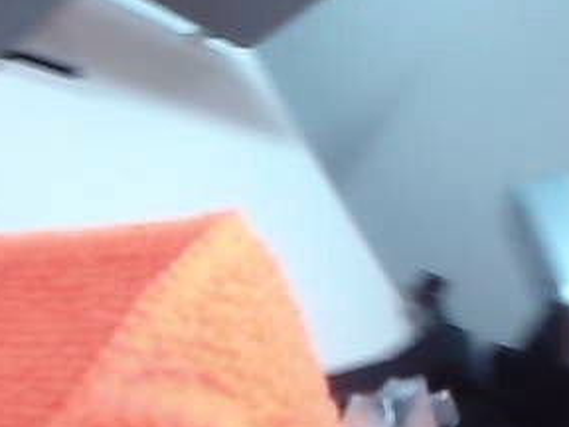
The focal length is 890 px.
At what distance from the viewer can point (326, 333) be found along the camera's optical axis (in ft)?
2.86

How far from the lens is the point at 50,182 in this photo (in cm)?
63.2

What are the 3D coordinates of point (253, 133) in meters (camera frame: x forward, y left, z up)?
(1.068, 0.036, 0.094)

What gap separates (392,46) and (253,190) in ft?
1.79

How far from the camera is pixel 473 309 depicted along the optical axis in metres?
1.33

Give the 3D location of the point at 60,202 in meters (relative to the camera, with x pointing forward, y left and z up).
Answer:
(0.626, 0.146, 0.009)

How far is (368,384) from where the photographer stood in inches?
11.49

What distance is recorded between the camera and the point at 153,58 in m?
0.94

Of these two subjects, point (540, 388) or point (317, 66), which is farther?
point (317, 66)

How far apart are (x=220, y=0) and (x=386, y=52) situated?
1.483 ft

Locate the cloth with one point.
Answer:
(26, 420)

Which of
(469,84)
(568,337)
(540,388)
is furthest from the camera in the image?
(469,84)

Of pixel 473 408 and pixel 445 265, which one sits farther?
pixel 445 265

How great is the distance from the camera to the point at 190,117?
92.8 centimetres

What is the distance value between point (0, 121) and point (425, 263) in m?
0.85

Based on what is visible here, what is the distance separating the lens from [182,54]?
1.03m

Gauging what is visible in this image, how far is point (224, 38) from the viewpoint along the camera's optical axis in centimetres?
110.1

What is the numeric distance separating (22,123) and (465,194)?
831 mm
